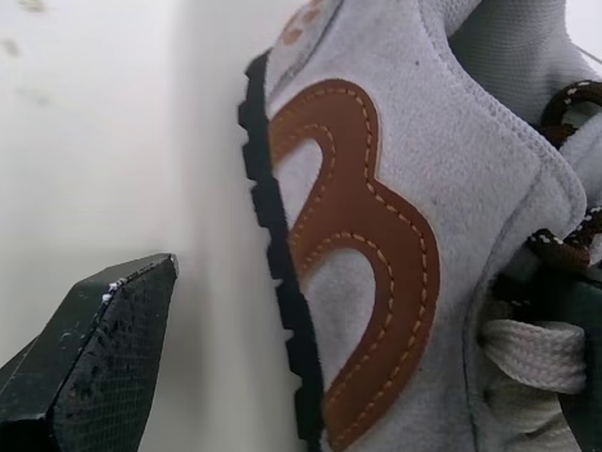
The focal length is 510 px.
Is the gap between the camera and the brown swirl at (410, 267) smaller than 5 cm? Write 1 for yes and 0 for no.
0

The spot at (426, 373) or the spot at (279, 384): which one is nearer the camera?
The spot at (426, 373).

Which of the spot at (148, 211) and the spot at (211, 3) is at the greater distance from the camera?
The spot at (211, 3).

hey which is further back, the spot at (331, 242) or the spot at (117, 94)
The spot at (117, 94).

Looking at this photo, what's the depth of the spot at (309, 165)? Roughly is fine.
10 cm.

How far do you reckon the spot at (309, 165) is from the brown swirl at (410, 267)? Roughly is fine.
3 cm.

